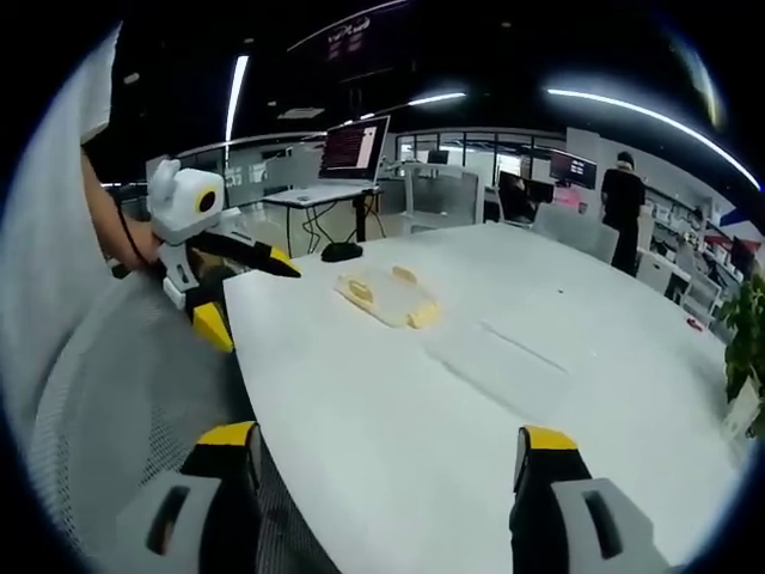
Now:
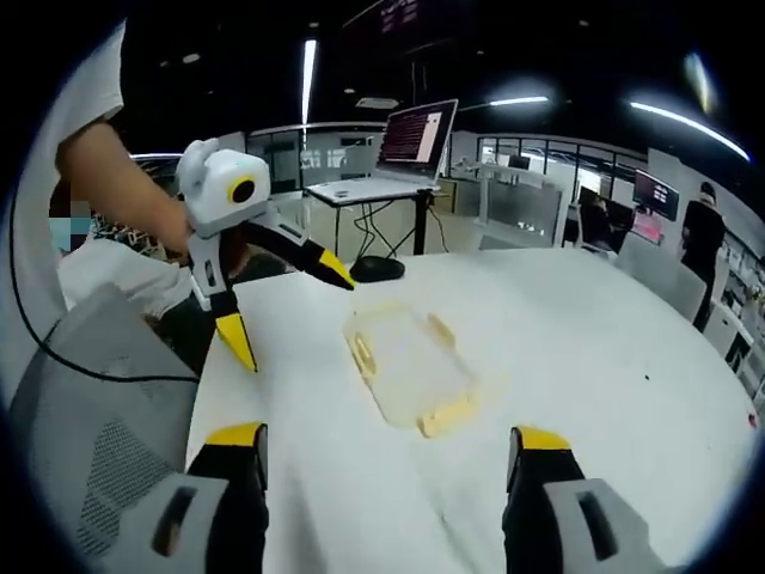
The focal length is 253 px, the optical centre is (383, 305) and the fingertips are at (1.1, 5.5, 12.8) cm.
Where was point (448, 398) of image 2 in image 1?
[422, 308]
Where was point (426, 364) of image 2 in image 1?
[400, 294]
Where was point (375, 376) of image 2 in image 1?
[372, 302]
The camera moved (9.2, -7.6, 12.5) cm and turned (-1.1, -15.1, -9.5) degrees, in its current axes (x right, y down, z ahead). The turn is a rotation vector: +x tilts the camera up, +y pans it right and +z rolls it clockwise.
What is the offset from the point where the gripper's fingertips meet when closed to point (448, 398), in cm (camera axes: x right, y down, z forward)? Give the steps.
Match in image 1: (422, 308)
Lens distortion: too large to triangulate
Estimated depth ≈ 23.3 cm
Right of the camera ≈ 6.5 cm
Down from the camera ≈ 9.2 cm
Offset = (right, down, depth) - fingertips = (6.5, 9.2, 23.3) - (1.1, 5.5, 12.8) = (5.4, 3.7, 10.5) cm
Would closing now pinch that exact spot? no
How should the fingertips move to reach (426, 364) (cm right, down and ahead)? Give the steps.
Match in image 1: (400, 294)
Lens distortion: small
With the camera's turn undone = (400, 294) rotated by (1.1, 15.1, 9.5) degrees = (472, 297)
Disparity in y = 297 - 364 = -67 px
Pixels from centre = 297 - 305 = -8 px
Depth = (focal length × move down - pixels from centre × move ahead) / disparity = (253 × (-7.6) - (-8) × 12.5) / (-67) = (-1922.8 - (-100)) / (-67) = -1822.8 / (-67) = 27.2 cm
Right of the camera ≈ 4.7 cm
Down from the camera ≈ 6.5 cm
Offset = (right, down, depth) - fingertips = (4.7, 6.5, 27.2) - (1.1, 5.5, 12.8) = (3.6, 1.0, 14.4) cm
Would closing now pinch that exact spot? no
